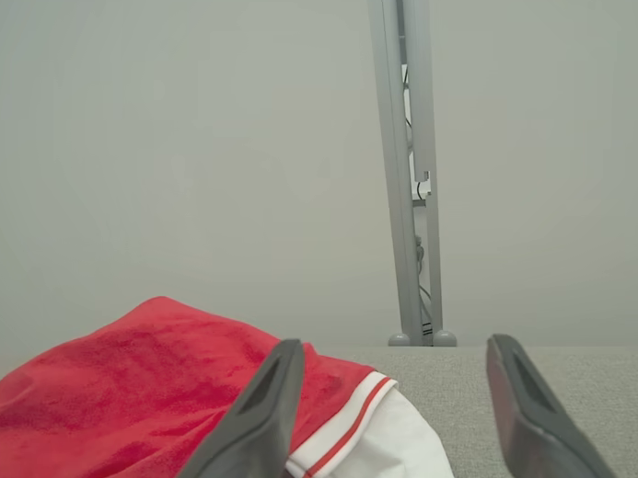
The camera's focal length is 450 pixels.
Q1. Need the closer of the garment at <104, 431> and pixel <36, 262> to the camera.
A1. The garment at <104, 431>.

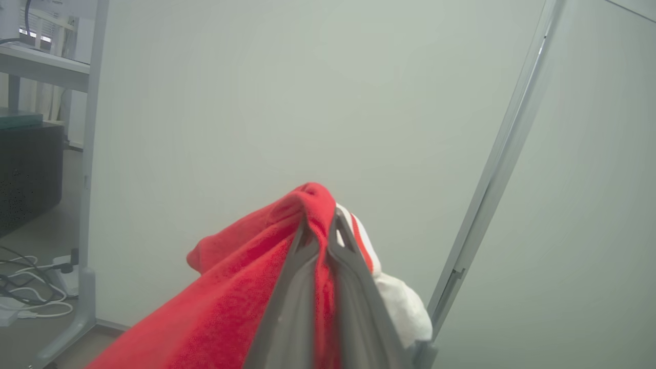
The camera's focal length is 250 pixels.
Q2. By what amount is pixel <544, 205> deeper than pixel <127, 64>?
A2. 5.1 inches.

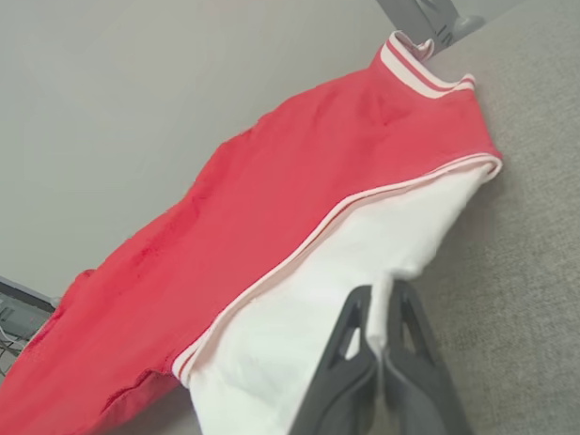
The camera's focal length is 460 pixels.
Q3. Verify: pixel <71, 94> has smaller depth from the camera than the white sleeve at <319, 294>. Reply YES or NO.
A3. NO.

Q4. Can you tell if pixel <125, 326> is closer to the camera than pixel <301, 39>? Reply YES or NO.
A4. YES.

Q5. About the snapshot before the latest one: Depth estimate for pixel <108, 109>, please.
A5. 20.9 inches.

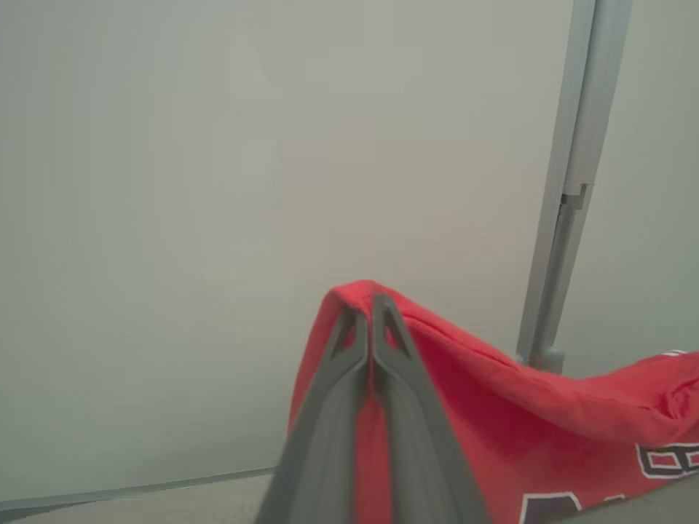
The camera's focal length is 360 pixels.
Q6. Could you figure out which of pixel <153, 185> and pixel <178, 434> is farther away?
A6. Pixel <178, 434>.

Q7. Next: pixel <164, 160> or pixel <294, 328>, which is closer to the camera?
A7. Pixel <164, 160>.

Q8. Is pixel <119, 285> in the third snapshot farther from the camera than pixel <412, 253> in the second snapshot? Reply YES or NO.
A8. NO.

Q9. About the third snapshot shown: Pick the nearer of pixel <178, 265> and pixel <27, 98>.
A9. Pixel <178, 265>.

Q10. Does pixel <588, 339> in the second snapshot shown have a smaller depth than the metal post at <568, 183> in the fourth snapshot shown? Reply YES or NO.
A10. NO.

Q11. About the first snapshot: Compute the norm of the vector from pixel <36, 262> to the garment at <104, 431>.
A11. 29.7 inches.

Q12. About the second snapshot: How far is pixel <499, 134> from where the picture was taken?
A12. 23.5 inches.

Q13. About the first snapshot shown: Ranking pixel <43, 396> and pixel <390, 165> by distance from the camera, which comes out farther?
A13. Pixel <390, 165>.

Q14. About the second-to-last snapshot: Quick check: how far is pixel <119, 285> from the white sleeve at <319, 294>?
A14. 10.4 inches.

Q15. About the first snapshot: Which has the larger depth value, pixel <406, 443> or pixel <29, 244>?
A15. Pixel <29, 244>.

